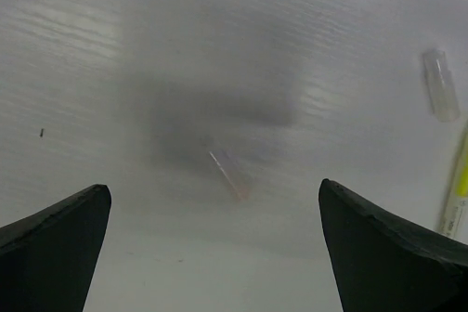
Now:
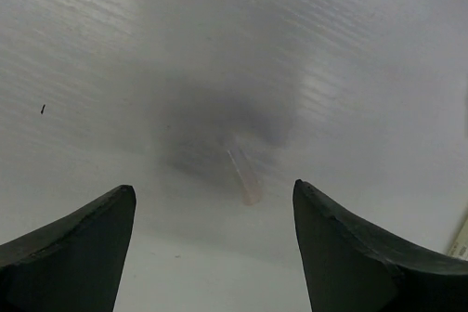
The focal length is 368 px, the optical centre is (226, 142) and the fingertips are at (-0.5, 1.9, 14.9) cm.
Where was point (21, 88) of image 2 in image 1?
[21, 116]
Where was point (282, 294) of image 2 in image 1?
[289, 291]
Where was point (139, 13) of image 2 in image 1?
[116, 37]
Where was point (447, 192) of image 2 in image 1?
[424, 169]
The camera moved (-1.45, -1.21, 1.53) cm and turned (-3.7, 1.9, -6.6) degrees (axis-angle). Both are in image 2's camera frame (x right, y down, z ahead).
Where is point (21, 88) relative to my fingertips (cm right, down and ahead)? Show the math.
Match in image 1: (21, 116)
Lens distortion: small
Corrected for the turn = (21, 116) rotated by (3.7, -1.9, 6.6) degrees = (9, 66)
Disparity in y = 66 - 88 = -22 px
Pixels from centre = 66 - 142 = -76 px
Depth = (focal length * move down - pixels from centre * move ahead) / disparity = (368 * (-1.21) - (-76) * 1.53) / (-22) = (-445.28 - (-116.28)) / (-22) = -329 / (-22) = 15.0 cm
Right of the camera = (x - centre x) * depth / focal length = (21 - 226) * 15.0 / 368 = -8.4 cm
Down from the camera = (y - centre y) * depth / focal length = (88 - 142) * 15.0 / 368 = -2.2 cm
Offset = (right, down, depth) - fingertips = (-8.4, -2.2, 15.0) - (-0.5, 1.9, 14.9) = (-7.9, -4.1, 0.1) cm
Is that point where the fingertips would close? no
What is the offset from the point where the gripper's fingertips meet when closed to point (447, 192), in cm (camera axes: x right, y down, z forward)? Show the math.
Match in image 1: (424, 169)
Lens distortion: small
Corrected for the turn = (424, 169) rotated by (3.7, -1.9, 6.6) degrees = (405, 166)
Disparity in x = 405 - 447 = -42 px
Pixels from centre = 405 - 226 = 179 px
Depth = (focal length * move right - pixels from centre * move ahead) / disparity = (368 * (-1.45) - 179 * 1.53) / (-42) = (-533.6 - 273.87) / (-42) = -807.47 / (-42) = 19.2 cm
Right of the camera ~ 11.7 cm
Down from the camera ~ 2.6 cm
Offset = (right, down, depth) - fingertips = (11.7, 2.6, 19.2) - (-0.5, 1.9, 14.9) = (12.2, 0.7, 4.3) cm
Is that point where the fingertips would close? no
